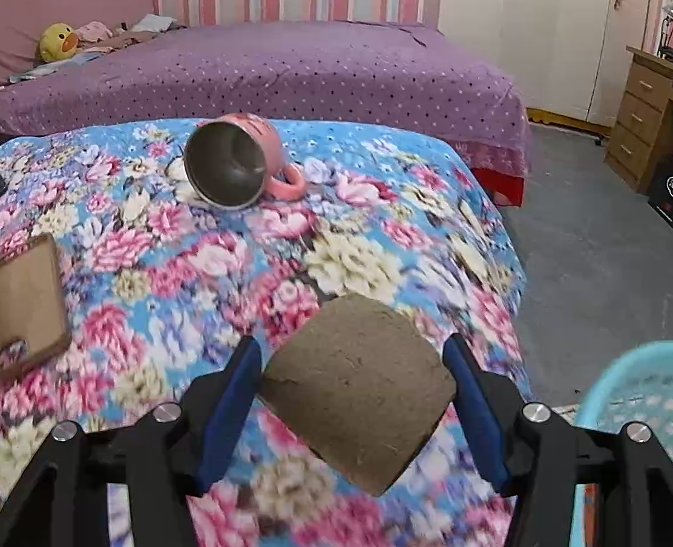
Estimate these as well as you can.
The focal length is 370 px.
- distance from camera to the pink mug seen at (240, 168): 13.2 in
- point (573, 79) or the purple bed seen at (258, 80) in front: the purple bed seen at (258, 80)
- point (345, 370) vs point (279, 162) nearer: point (345, 370)
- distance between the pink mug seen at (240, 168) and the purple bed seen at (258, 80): 26.8 in
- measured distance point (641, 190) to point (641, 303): 39.5 in
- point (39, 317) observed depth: 8.0 in
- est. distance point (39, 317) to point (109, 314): 2.5 in
